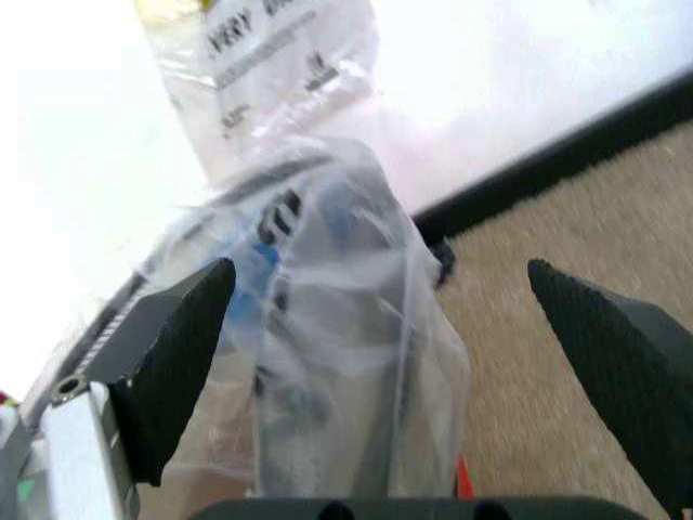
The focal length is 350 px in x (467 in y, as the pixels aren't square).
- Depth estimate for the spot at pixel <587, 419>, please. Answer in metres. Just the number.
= 0.308
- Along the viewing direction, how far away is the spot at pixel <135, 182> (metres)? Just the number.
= 0.467
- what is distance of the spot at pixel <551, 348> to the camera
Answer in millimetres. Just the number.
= 355
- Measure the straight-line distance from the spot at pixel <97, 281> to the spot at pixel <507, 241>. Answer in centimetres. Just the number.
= 61.5
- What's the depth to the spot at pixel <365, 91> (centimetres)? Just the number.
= 40.1
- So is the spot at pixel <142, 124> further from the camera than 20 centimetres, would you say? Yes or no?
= Yes.
